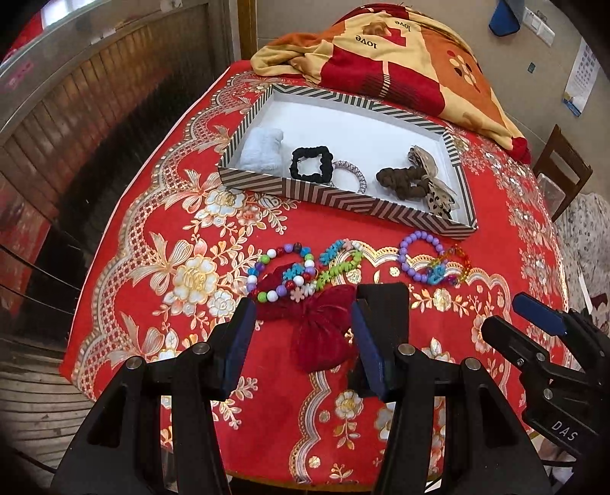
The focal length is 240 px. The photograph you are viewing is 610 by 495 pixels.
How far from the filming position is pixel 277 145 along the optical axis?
0.902 ft

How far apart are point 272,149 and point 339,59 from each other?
34.5 centimetres

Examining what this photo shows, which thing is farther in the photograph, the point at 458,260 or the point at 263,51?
the point at 263,51

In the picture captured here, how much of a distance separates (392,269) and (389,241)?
35 mm

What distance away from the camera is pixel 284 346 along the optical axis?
0.682ft

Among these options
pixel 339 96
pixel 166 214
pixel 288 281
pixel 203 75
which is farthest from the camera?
pixel 203 75

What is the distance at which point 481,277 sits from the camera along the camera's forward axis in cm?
25.1

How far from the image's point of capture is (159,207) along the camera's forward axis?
26.2 centimetres

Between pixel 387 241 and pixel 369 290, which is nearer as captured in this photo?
pixel 369 290

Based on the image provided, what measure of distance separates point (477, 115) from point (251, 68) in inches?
21.83

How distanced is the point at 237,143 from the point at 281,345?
25.0 cm

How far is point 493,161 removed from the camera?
1.228 feet

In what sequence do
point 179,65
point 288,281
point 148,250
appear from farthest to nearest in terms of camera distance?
point 179,65 → point 148,250 → point 288,281

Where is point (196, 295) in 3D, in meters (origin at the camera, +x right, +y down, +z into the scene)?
(-0.108, 0.047, 0.221)

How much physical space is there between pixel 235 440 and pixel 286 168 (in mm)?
321

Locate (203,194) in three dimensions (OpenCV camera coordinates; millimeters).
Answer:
(-124, -70, 273)

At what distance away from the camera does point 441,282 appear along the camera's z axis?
245 millimetres

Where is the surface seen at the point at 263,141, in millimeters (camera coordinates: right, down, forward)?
(-47, -131, 262)

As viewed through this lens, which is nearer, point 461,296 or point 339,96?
point 461,296

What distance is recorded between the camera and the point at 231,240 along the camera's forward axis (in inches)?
9.82

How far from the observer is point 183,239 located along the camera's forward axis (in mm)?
246

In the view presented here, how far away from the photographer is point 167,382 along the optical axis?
63 millimetres

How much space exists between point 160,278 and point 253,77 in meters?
0.467
